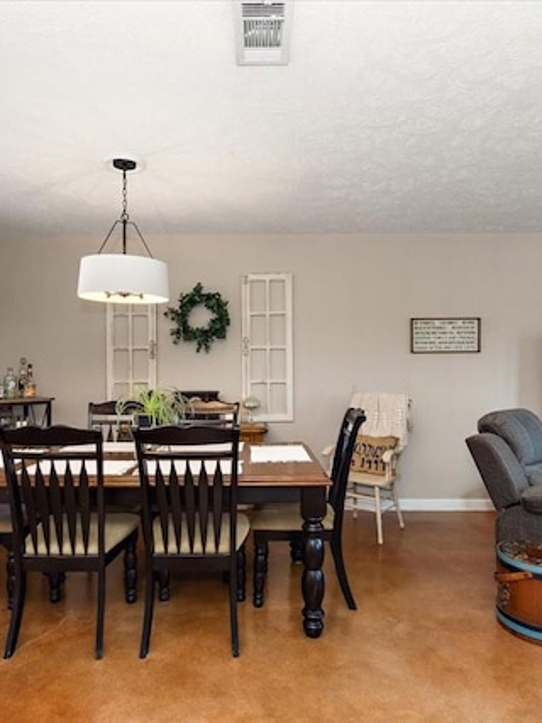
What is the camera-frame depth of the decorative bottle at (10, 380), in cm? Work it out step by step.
Edge pixels: (9, 367), (12, 398)
Real span across the view ≈ 26.0 cm
Span in the image = √((12 − 9)² + (398 − 367)²) = 31 px
Focal length ≈ 520 px
Depth = focal length × real span ÷ span in the image = 520 × 26.0 ÷ 31 = 436.1 cm
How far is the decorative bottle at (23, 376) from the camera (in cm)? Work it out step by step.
Edge pixels: (23, 356), (23, 396)
Real span across the view ≈ 35.0 cm
Span in the image = 396 − 356 = 40 px
Depth = focal length × real span ÷ span in the image = 520 × 35.0 ÷ 40 = 455.0 cm
